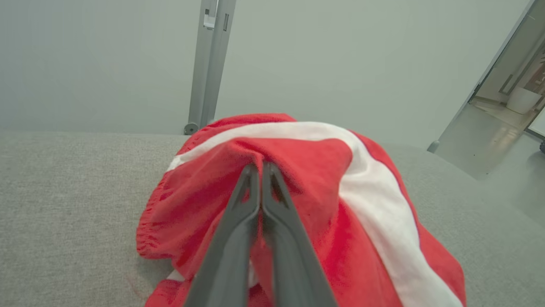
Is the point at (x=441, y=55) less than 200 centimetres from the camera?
Yes

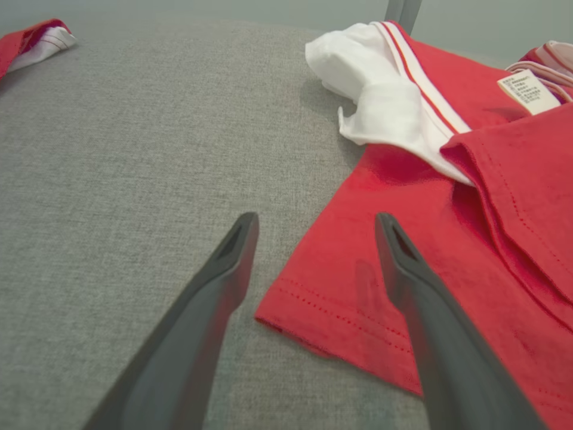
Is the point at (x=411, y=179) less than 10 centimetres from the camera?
No

